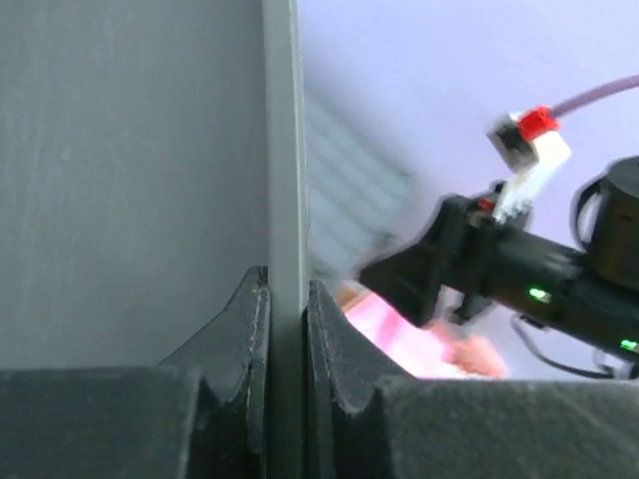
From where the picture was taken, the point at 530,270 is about 35.2 cm away.
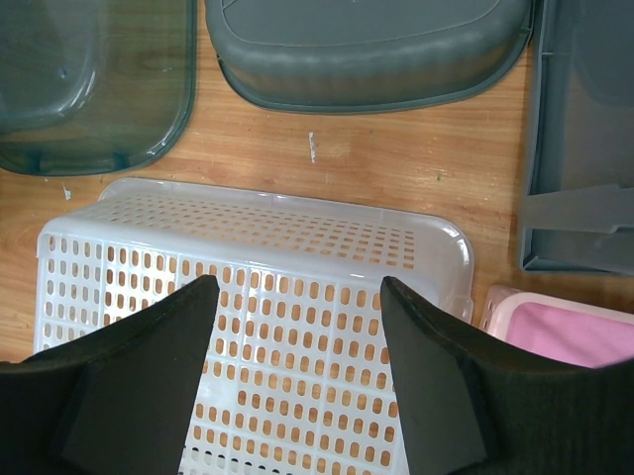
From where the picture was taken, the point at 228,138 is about 34.3 cm away.
